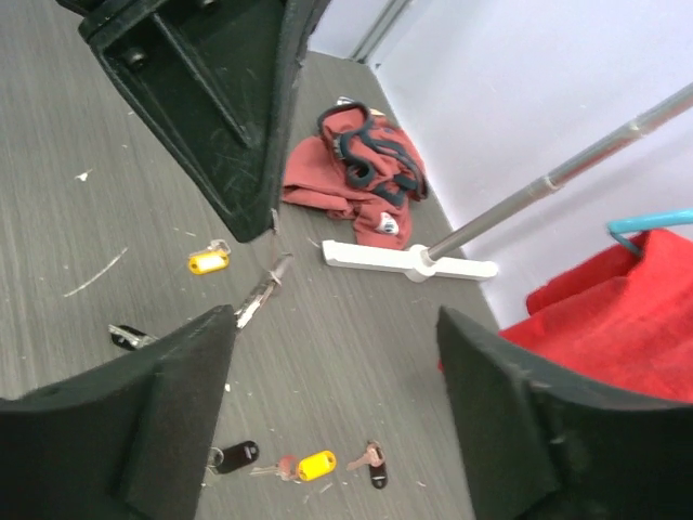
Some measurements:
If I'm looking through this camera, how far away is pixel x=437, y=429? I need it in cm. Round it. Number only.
58

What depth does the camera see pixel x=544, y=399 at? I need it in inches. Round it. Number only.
3

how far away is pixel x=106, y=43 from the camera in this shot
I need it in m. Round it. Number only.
0.13

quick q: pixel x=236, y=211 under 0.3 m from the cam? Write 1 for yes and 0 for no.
1

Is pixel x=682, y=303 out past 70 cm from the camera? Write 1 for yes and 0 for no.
0

